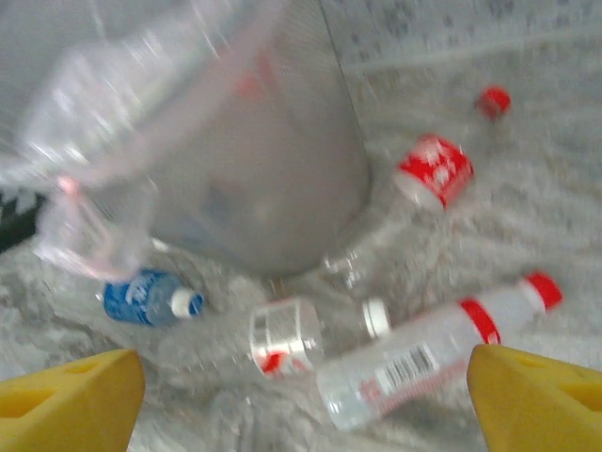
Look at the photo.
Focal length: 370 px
If the barcoded bottle at x=423, y=363 and the small blue bottle at x=146, y=297 were slid sideways until both sat on one line of sight from the camera, which would be hidden behind the other, the small blue bottle at x=146, y=297 or the barcoded bottle at x=423, y=363?
the small blue bottle
From the camera's view, would pushing the small blue bottle at x=146, y=297 on its right side make it slide toward the white-capped bottle at x=291, y=339?
no
Trimming a strip off just one side edge, which side, left or right, would you crop to cut out the white-capped bottle at x=291, y=339 but keep the barcoded bottle at x=423, y=363?
left
An arrow drawn on the photo from the small blue bottle at x=146, y=297 to the barcoded bottle at x=423, y=363 points which way horizontally, right or left?
right
To get the small blue bottle at x=146, y=297 sharp after focusing on the barcoded bottle at x=423, y=363, would the focus have to move farther out?
yes
